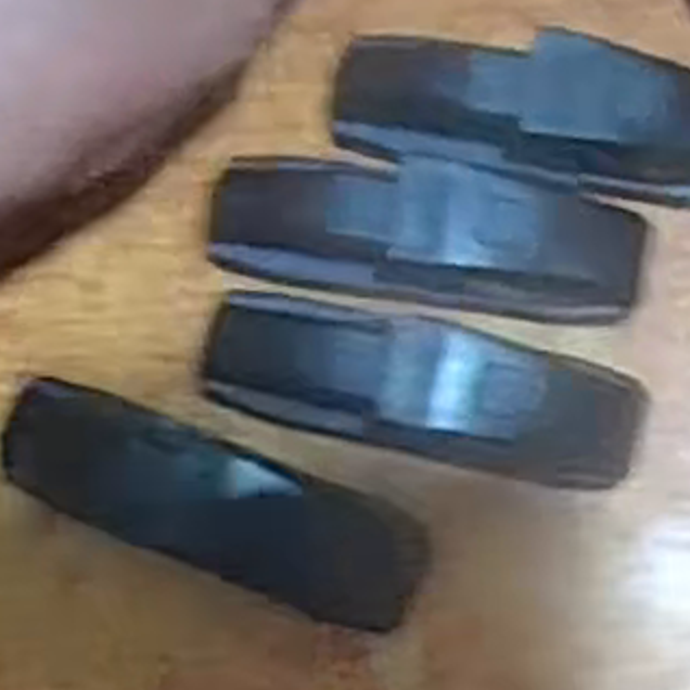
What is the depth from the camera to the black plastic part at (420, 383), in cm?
27.4
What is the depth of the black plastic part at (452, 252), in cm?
27.7
